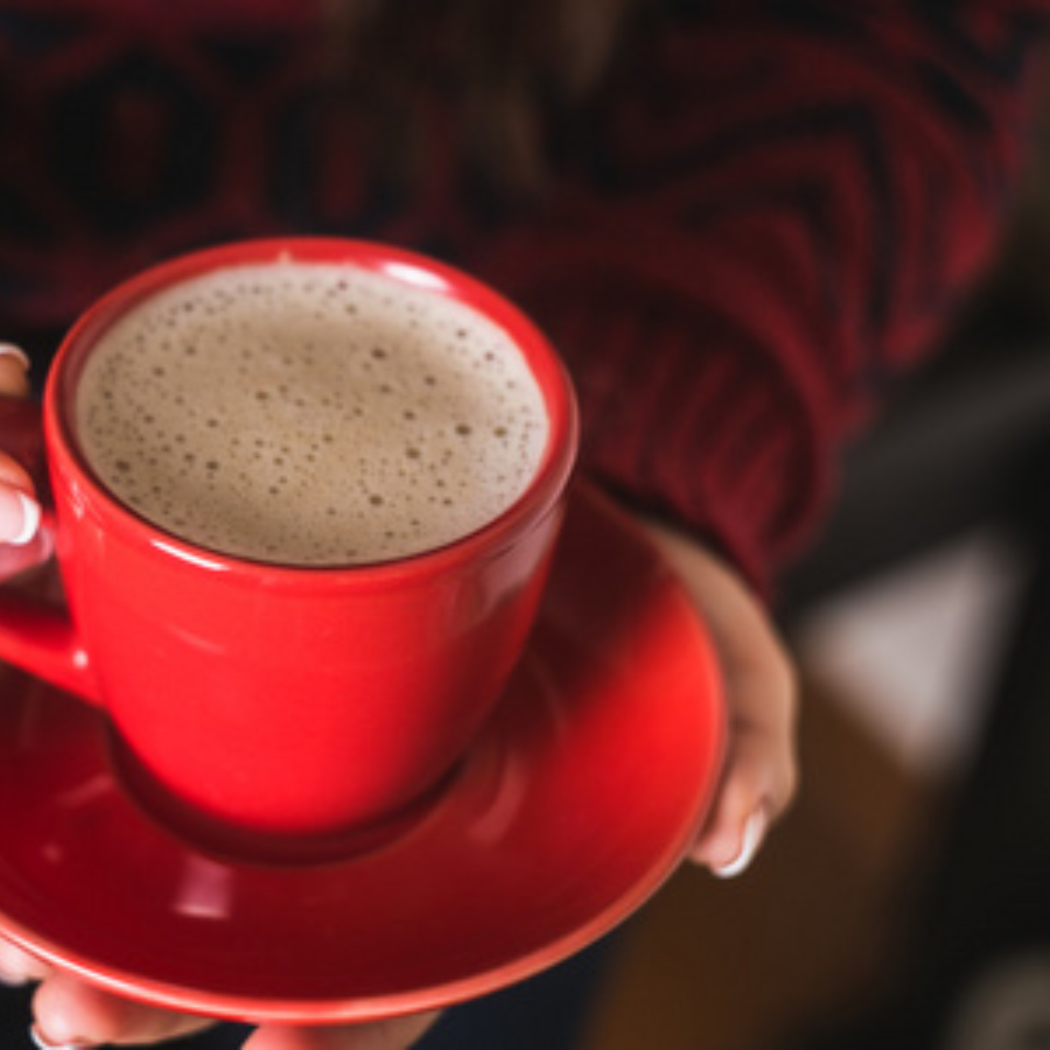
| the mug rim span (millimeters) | 84 |
